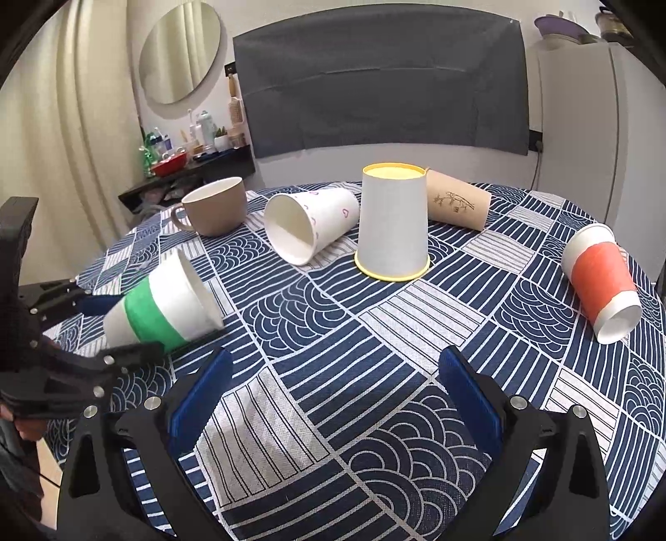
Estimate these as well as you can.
depth from camera for the patterned tablecloth seen at column 333, row 333
(a) 35.0 cm
(b) 18.6 cm
b
Which is further into the scene, the point at column 165, row 341 or the point at column 342, row 476?
(a) the point at column 165, row 341
(b) the point at column 342, row 476
a
Figure out the depth difference between the point at column 352, row 255 and the closer point at column 430, row 438
(a) 15.6 cm
(b) 33.8 cm
a
distance camera the point at column 390, row 179
(a) 18.2 cm
(b) 39.7 cm
a
Is it the point at column 272, row 178 or the point at column 312, row 458 that's closer to the camera?
(a) the point at column 272, row 178
(b) the point at column 312, row 458
b
